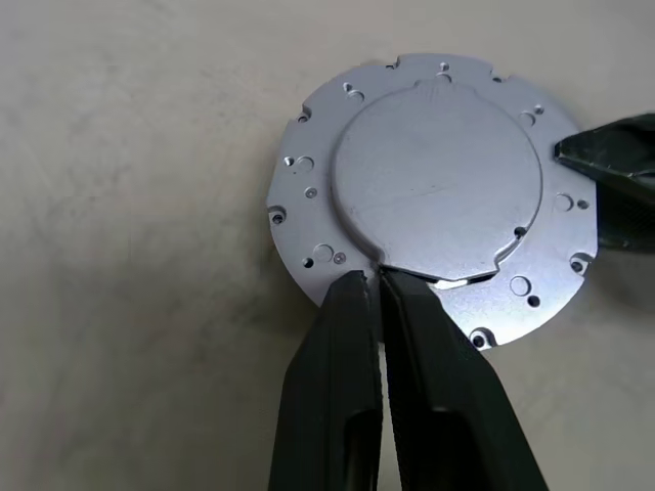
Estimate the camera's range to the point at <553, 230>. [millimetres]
It's roughly 111 millimeters from the lens.
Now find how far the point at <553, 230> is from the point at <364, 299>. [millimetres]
Just about 64 millimeters.
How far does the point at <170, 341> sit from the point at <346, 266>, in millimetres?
roughly 63 millimeters
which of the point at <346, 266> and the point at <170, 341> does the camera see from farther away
The point at <170, 341>.
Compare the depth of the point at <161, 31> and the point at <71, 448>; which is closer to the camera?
That's the point at <71, 448>.
